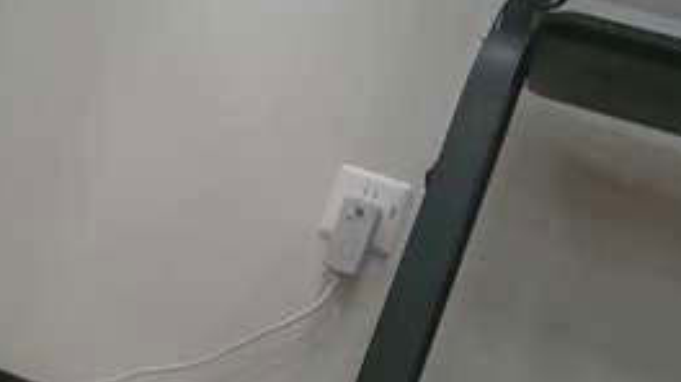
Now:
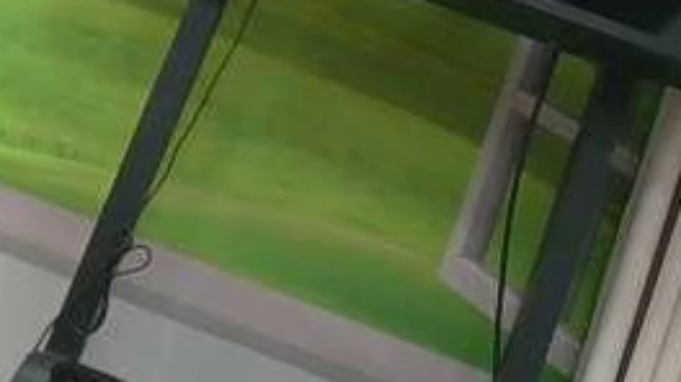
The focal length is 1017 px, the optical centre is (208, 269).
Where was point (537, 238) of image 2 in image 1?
out of view
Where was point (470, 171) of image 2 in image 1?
out of view
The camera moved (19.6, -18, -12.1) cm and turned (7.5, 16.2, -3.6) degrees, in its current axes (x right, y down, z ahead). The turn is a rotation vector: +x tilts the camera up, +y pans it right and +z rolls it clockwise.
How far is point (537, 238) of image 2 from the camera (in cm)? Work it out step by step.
Same point in image 1: out of view, so can't triangulate
Depth by eye ~ 138.2 cm
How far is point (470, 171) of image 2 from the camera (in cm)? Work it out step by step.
Same point in image 1: out of view, so can't triangulate
Depth by eye ~ 139.5 cm
